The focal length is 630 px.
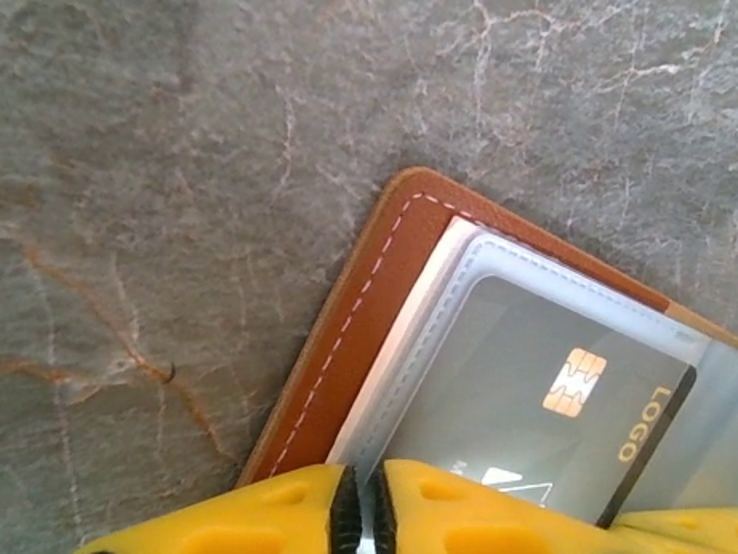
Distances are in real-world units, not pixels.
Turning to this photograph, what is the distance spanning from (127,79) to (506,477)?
83 millimetres

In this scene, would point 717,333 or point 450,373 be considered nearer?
point 450,373

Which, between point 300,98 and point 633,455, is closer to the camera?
point 300,98

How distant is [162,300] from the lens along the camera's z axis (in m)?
0.076

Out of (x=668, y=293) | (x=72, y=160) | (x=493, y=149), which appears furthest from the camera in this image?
(x=668, y=293)

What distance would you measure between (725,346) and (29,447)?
11.7 cm

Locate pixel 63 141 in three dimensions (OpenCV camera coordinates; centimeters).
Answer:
(-3.2, -1.4, 6.4)

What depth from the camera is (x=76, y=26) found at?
0.061 meters

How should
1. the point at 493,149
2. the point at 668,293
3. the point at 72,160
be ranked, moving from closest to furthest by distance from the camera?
the point at 72,160
the point at 493,149
the point at 668,293

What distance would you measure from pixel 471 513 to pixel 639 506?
0.066 metres

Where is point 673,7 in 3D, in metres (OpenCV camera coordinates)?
(0.044, -0.039, 0.091)

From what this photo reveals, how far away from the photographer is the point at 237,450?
9.0 centimetres

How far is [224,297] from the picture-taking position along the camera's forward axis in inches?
3.12

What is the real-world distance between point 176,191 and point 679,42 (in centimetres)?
7.7

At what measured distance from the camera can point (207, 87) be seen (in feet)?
0.224

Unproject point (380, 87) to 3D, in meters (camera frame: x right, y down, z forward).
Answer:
(0.001, -0.023, 0.077)

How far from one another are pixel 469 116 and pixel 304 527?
0.181 ft

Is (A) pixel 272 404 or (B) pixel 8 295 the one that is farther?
(A) pixel 272 404

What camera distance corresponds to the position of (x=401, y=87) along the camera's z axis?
0.256 feet

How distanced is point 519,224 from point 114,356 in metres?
0.058

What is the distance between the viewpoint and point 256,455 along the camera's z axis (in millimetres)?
89

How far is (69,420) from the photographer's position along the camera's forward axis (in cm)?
7.7

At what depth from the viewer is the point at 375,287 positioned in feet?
0.280
